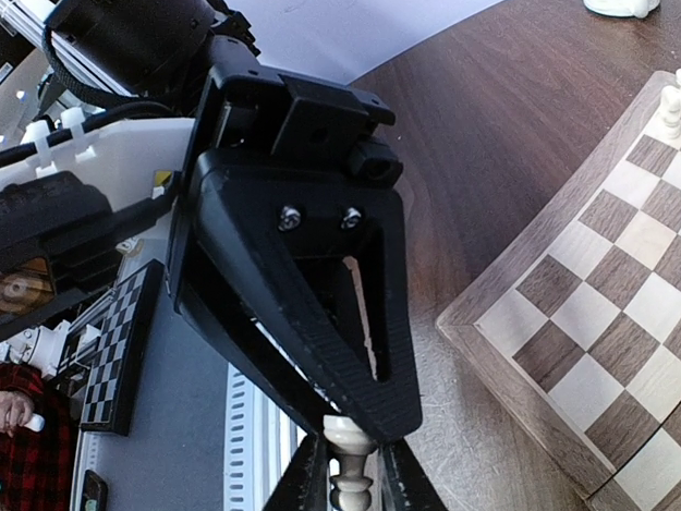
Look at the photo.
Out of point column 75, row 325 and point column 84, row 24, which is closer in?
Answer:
point column 84, row 24
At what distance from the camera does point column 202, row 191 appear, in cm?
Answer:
9.3
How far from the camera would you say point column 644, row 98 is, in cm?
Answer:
19.9
